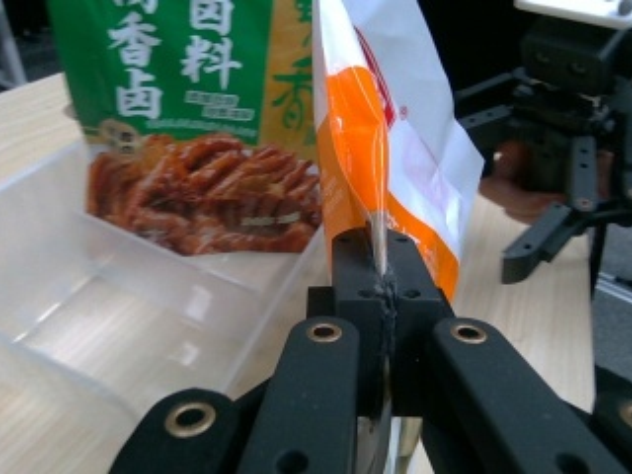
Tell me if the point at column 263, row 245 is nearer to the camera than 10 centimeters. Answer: no
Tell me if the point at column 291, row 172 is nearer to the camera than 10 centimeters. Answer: no
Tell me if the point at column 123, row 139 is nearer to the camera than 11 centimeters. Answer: no
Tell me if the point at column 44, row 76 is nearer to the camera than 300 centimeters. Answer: yes
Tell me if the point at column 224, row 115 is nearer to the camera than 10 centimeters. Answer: no
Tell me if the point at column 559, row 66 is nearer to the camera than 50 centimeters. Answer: yes
